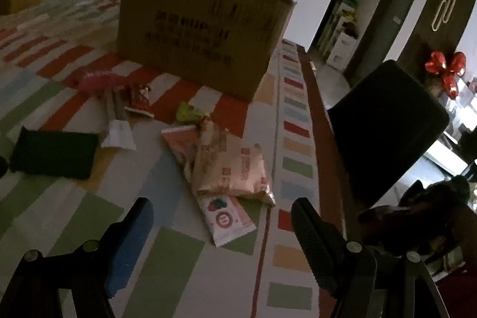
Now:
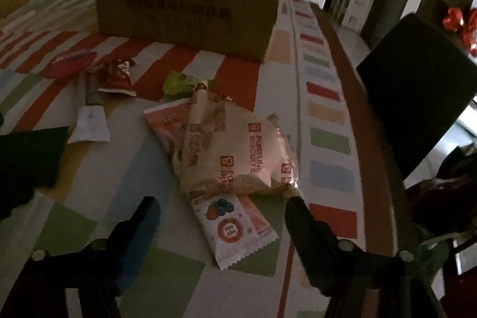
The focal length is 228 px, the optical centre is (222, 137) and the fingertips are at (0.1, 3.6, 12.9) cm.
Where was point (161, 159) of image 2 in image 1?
[174, 167]
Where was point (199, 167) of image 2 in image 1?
[208, 174]
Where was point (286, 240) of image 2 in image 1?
[261, 231]
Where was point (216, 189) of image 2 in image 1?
[218, 189]
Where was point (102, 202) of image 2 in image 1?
[128, 195]
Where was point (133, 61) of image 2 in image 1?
[150, 88]
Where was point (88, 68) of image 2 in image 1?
[114, 88]
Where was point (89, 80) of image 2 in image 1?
[116, 98]
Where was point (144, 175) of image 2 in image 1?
[161, 177]
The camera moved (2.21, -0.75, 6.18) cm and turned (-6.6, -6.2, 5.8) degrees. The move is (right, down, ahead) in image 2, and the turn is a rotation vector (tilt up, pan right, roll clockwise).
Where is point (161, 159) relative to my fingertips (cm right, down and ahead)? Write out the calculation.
Match in image 1: (174, 167)
Lens distortion: small
Without the rotation = (174, 167) rotated by (6.6, 6.2, -5.8) degrees = (201, 144)
Shift in x = 201 − 161 = 40 px
Pixels from centre = 201 − 222 = -21 px
Depth = (focal length × move right − pixels from centre × move ahead) / shift = (228 × 2.21 − (-21) × 6.18) / 40 = (503.88 − (-129.78)) / 40 = 633.66 / 40 = 15.8 cm
Right of the camera = (x − centre x) × depth / focal length = (161 − 222) × 15.8 / 228 = -4.2 cm
Down from the camera = (y − centre y) × depth / focal length = (159 − 137) × 15.8 / 228 = 1.5 cm
From the fingertips = (right, down, depth) − fingertips = (-4.2, 1.5, 15.8) − (0.1, 3.6, 12.9) = (-4.3, -2.1, 2.9) cm
Between the fingers? no
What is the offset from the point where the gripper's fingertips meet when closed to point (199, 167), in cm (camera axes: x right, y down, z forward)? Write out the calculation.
Match in image 1: (208, 174)
Lens distortion: small
Without the rotation = (208, 174) rotated by (6.6, 6.2, -5.8) degrees = (235, 147)
Shift in x = 235 − 199 = 36 px
Pixels from centre = 235 − 222 = 13 px
Depth = (focal length × move right − pixels from centre × move ahead) / shift = (228 × 2.21 − 13 × 6.18) / 36 = (503.88 − 80.34) / 36 = 423.54 / 36 = 11.8 cm
Right of the camera = (x − centre x) × depth / focal length = (199 − 222) × 11.8 / 228 = -1.2 cm
Down from the camera = (y − centre y) × depth / focal length = (167 − 137) × 11.8 / 228 = 1.6 cm
From the fingertips = (right, down, depth) − fingertips = (-1.2, 1.6, 11.8) − (0.1, 3.6, 12.9) = (-1.3, -2.0, -1.1) cm
Between the fingers? no
